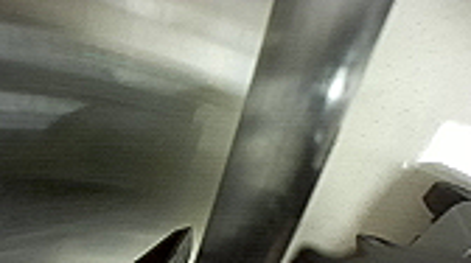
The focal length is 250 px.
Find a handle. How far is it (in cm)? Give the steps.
Pixel: (295, 127)
Opposite edges: (244, 110), (330, 145)
Apparent size = √((330 - 244)² + (145 - 110)²) = 93 px
Actual size ≈ 3.6 cm
Depth = focal length × actual size / apparent size = 250 × 3.6 / 93 = 9.7 cm
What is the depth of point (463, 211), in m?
0.576
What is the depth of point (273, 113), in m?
0.096
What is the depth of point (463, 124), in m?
0.634
